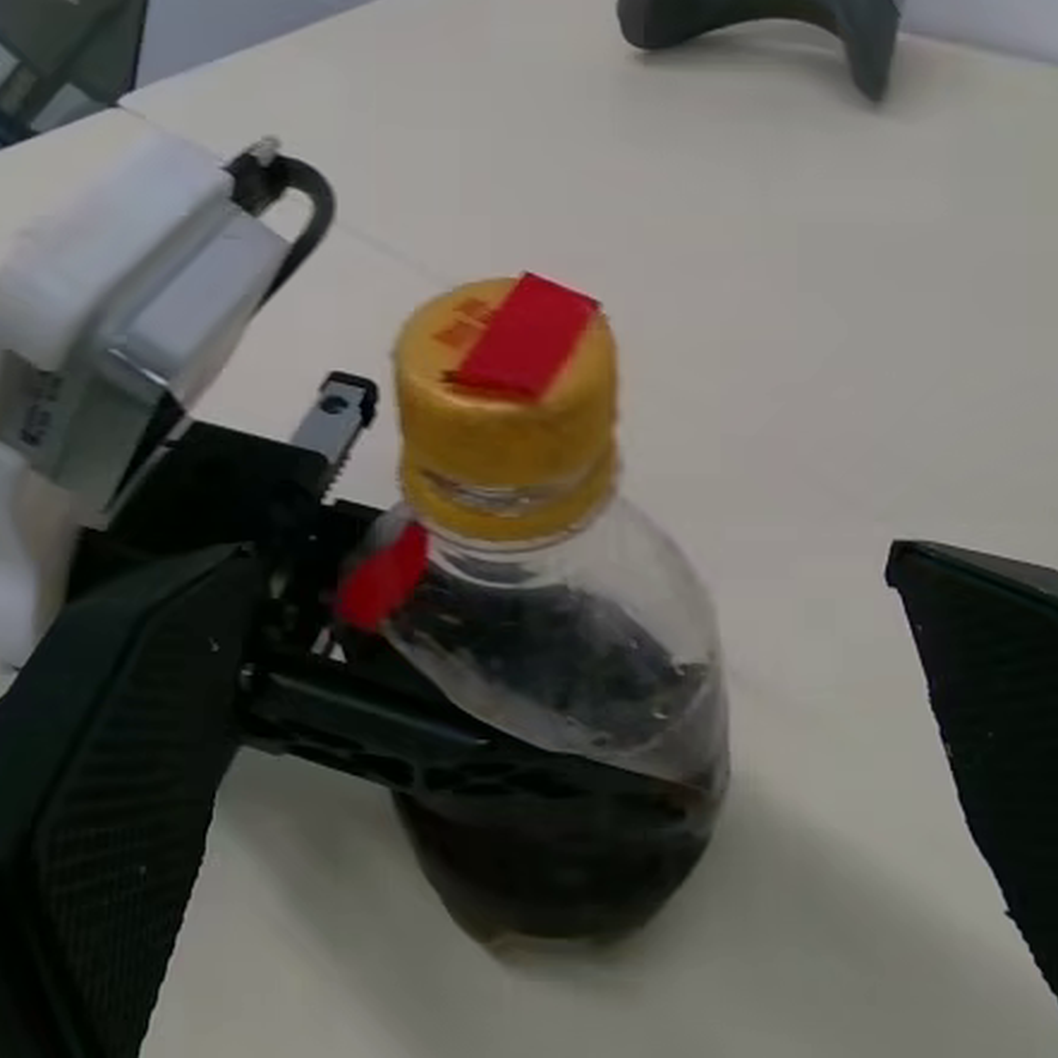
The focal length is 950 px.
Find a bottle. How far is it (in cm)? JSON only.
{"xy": [556, 616], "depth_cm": 14.4}
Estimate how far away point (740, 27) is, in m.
0.617
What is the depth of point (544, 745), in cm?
15.3
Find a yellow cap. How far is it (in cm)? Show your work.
Pixel: (477, 441)
Opposite edges: (400, 409), (616, 409)
Apparent span = 616 − 400 = 216 px
Physical span ≈ 2.8 cm
Depth = focal length × physical span ÷ apparent span = 950 × 2.8 ÷ 216 = 12.3 cm
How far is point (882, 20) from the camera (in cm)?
50.1
